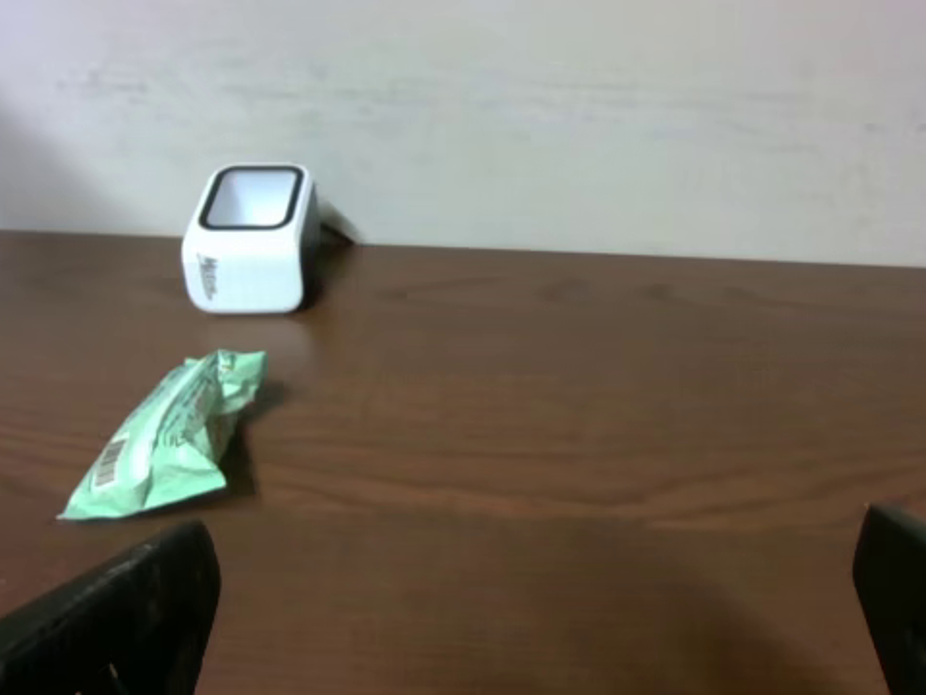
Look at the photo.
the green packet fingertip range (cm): 27.0
